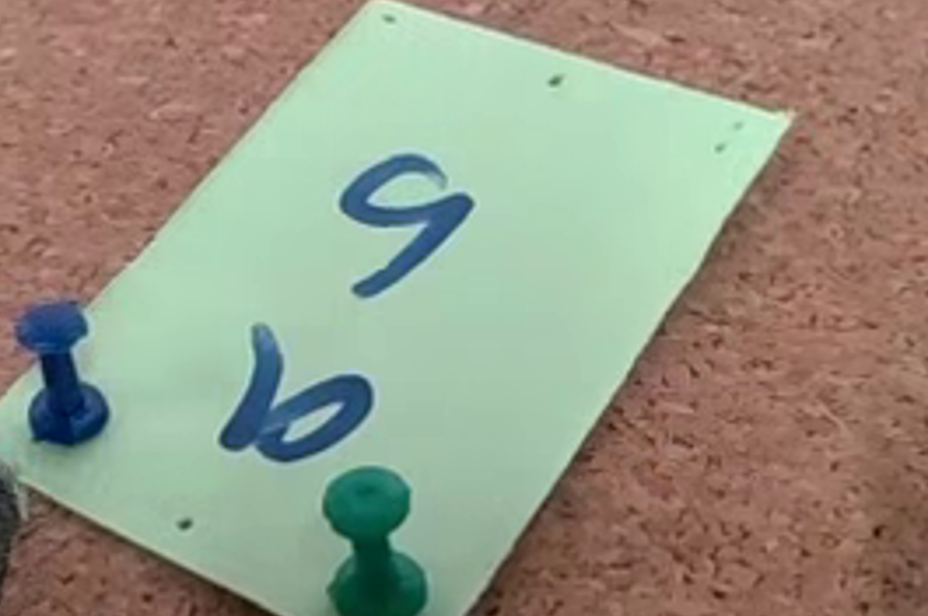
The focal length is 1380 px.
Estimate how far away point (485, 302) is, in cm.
13.8
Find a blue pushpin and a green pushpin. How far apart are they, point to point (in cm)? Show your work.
Blue pushpin: at (61, 379), depth ≈ 12.8 cm
Green pushpin: at (372, 547), depth ≈ 11.1 cm
Gap across the image ≈ 3.2 cm
Depth gap = 12.8 − 11.1 = 1.7 cm
Straight-line distance = √(gap across the image² + depth gap²) = √(3.2² + 1.7²) = 3.6 cm
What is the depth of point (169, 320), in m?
0.141
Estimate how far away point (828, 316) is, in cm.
13.3
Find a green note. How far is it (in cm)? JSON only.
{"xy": [386, 313], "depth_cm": 13.9}
